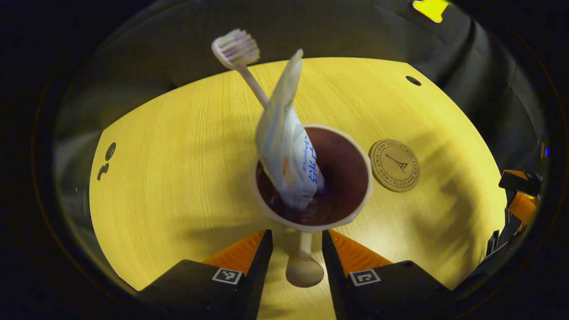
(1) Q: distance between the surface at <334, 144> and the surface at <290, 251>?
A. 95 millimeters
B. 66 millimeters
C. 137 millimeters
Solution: C.
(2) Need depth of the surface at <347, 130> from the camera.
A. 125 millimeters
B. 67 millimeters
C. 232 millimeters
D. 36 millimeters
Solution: C.
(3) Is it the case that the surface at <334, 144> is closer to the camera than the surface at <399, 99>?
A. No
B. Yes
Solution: B.
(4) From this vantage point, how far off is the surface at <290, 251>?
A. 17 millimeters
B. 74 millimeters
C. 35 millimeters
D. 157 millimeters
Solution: D.
